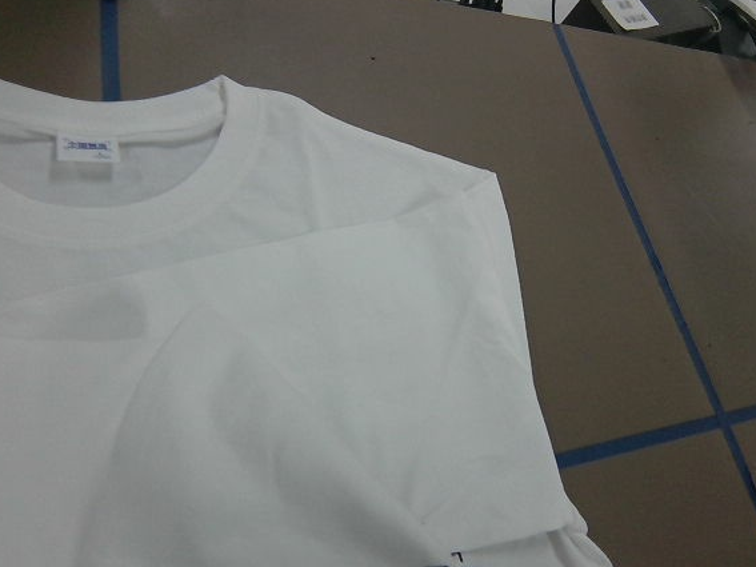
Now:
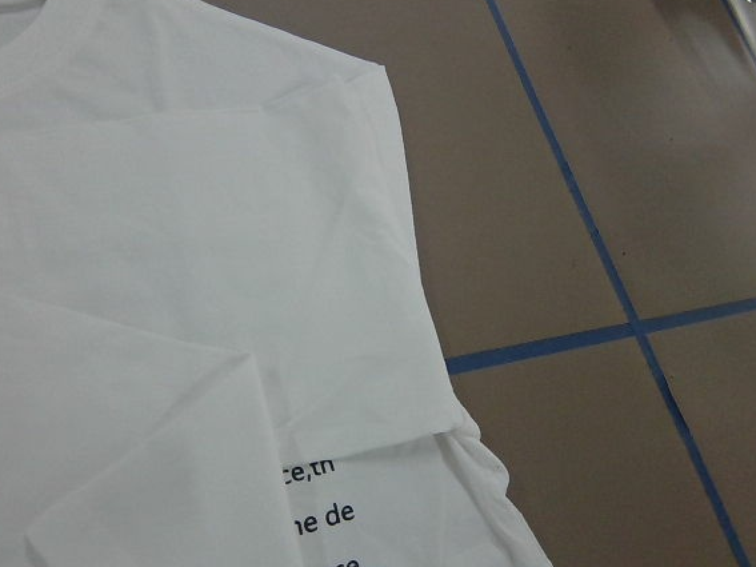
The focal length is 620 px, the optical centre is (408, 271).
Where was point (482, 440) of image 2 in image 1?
[588, 536]
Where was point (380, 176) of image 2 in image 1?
[494, 281]
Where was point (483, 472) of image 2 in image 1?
[590, 566]
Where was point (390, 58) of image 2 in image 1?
[498, 161]
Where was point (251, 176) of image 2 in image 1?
[388, 287]
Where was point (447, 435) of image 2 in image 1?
[560, 531]
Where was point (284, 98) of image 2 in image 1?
[412, 210]
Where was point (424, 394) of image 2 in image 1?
[539, 491]
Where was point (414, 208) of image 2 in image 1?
[523, 311]
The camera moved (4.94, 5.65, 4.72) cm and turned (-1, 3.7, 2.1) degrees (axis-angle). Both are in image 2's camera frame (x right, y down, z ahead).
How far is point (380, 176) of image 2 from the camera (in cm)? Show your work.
In image 1: (494, 281)
Lens distortion: small
With the camera's turn undone = (494, 281) rotated by (1, -3.7, -2.1) degrees = (454, 268)
Parallax in y = 268 - 176 = 92 px
Pixels from centre = 268 - 271 = -3 px
Depth = (focal length × move down - pixels from centre × move ahead) / parallax = (620 × 5.65 - (-3) × 4.72) / 92 = (3503 - (-14.16)) / 92 = 3517.16 / 92 = 38.2 cm
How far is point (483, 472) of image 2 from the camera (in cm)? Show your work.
In image 1: (590, 566)
Lens distortion: small
With the camera's turn undone = (590, 566) rotated by (1, -3.7, -2.1) degrees = (556, 542)
Parallax in x = 556 - 483 = 73 px
Pixels from centre = 556 - 408 = 148 px
Depth = (focal length × move right - pixels from centre × move ahead) / parallax = (620 × 4.94 - 148 × 4.72) / 73 = (3062.8 - 698.56) / 73 = 2364.24 / 73 = 32.4 cm
